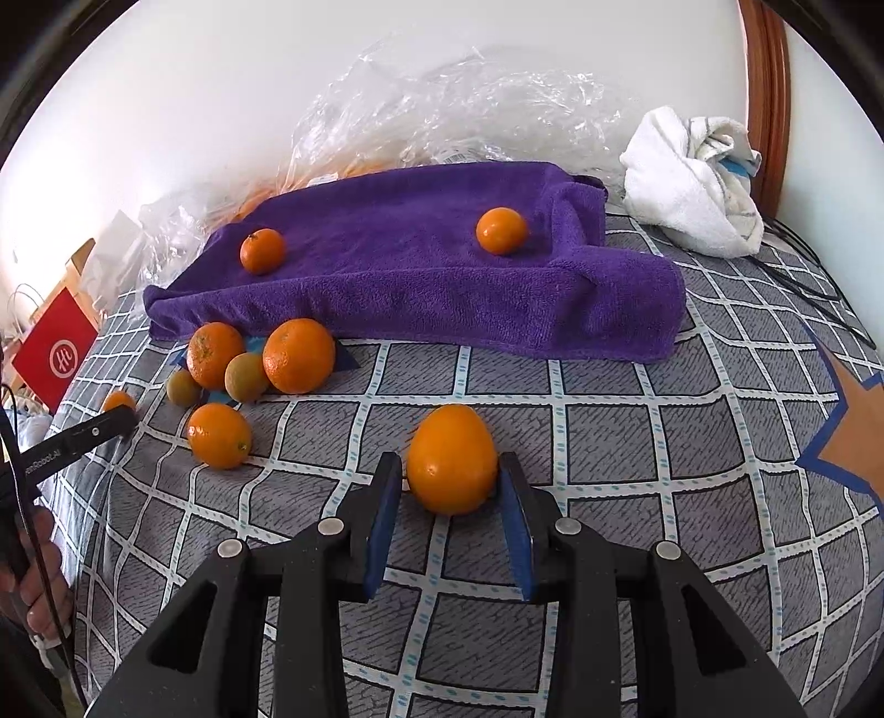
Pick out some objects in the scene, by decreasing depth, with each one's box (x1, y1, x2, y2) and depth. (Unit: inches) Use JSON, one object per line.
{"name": "clear plastic bag", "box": [276, 41, 638, 195], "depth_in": 13.4}
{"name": "purple towel", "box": [144, 162, 685, 362], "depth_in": 9.4}
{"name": "brown kiwi", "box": [166, 368, 202, 408], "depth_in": 6.4}

